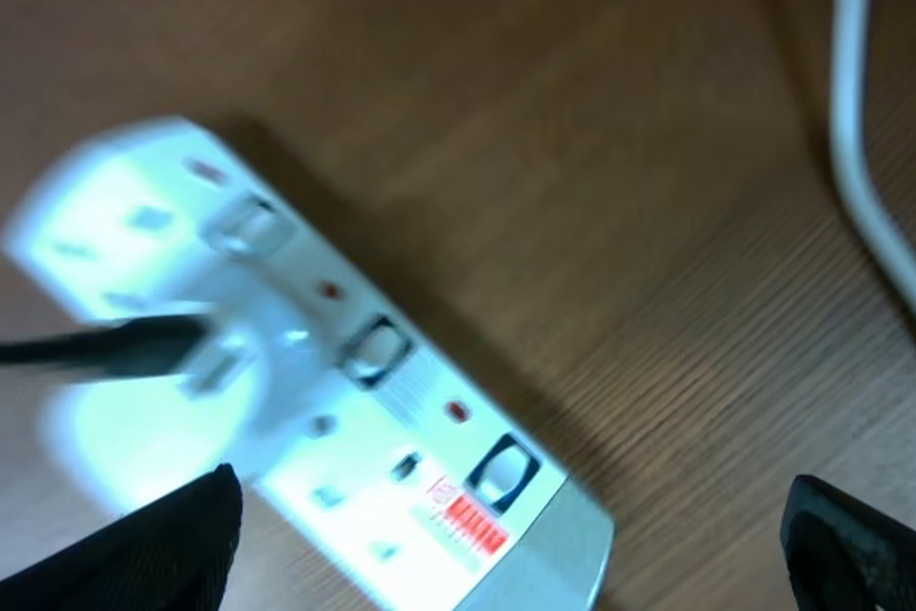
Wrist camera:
<question>Find: distance between gripper tips and the white socket @ (307,418). Give it in cm.</question>
<answer>9 cm away.</answer>
<question>How far should the end effector advance along its axis to be level with the black plug @ (107,348) (cm)?</question>
<answer>Looks like 3 cm.</answer>
<question>How far laterally do the gripper fingers have to travel to be aligned with the black plug @ (107,348) (cm)?</question>
<answer>About 8 cm left.</answer>
